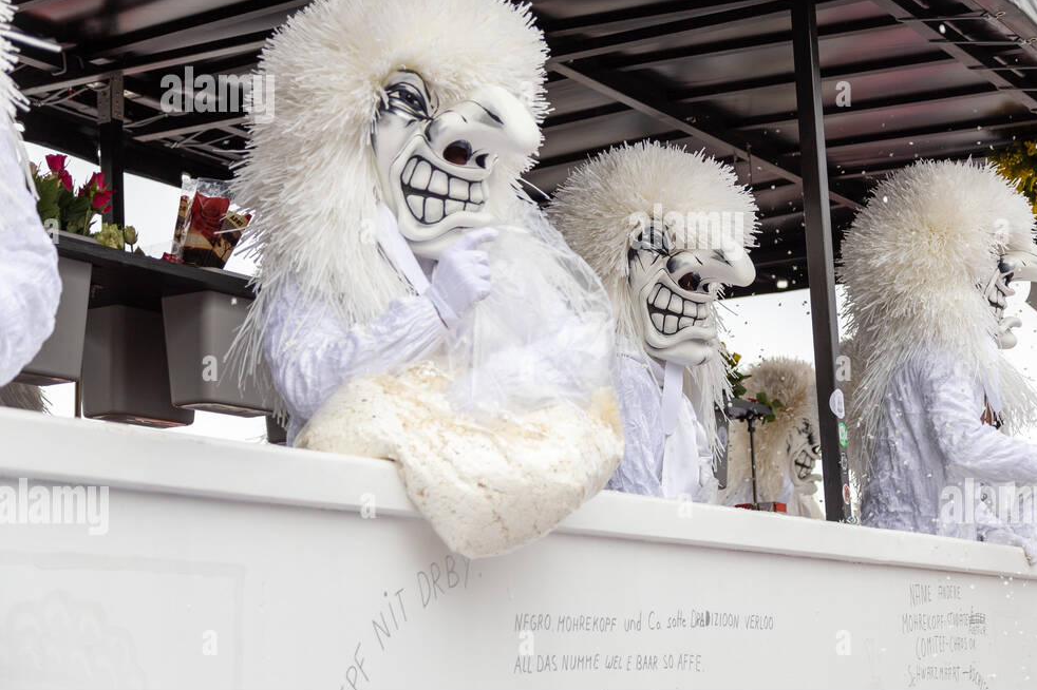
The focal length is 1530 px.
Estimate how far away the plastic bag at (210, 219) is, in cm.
489.5
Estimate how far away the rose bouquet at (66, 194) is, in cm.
429.3
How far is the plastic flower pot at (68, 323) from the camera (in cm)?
410.5
